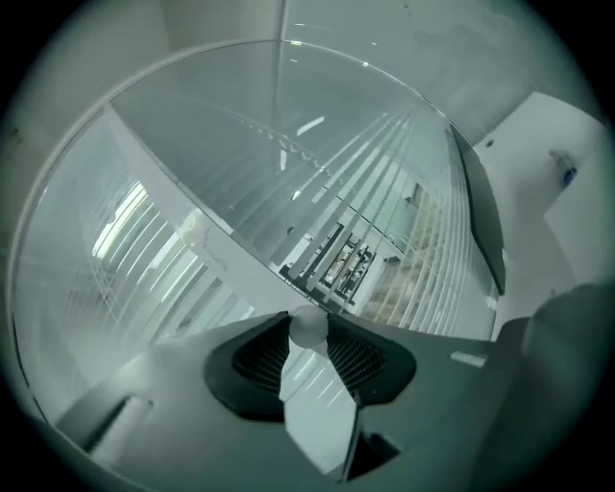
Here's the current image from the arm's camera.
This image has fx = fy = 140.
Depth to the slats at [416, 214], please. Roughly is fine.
20 cm
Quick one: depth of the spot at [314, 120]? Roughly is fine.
22 cm
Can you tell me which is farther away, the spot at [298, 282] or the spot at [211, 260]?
the spot at [298, 282]
